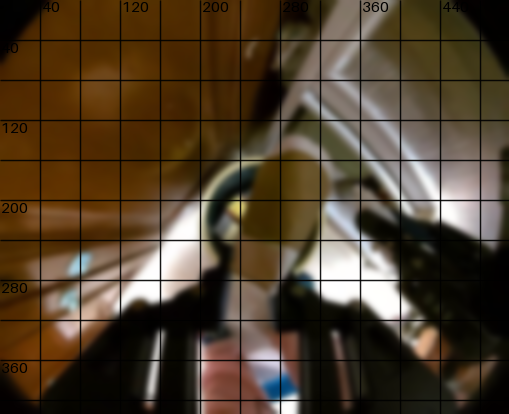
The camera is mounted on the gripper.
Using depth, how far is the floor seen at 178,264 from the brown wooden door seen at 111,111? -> 587mm
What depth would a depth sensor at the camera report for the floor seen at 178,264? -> 603mm
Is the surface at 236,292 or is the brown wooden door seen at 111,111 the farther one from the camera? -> the surface at 236,292
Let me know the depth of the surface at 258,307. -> 605mm
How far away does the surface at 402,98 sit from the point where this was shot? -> 134mm
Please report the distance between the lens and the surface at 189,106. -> 195mm
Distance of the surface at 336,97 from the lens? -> 202mm
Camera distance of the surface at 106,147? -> 129mm
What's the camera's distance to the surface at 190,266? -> 606mm
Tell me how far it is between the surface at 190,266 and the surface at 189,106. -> 538mm
